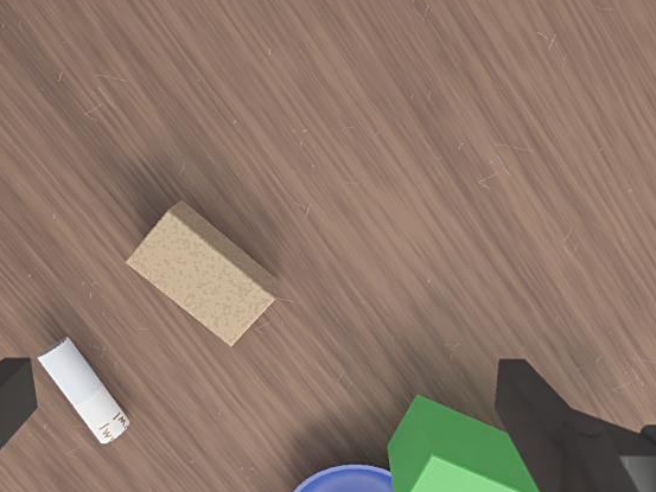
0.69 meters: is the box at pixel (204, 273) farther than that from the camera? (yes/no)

no

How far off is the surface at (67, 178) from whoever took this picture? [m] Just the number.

0.324

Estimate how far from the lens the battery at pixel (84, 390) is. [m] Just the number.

0.343

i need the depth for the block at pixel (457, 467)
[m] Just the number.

0.304

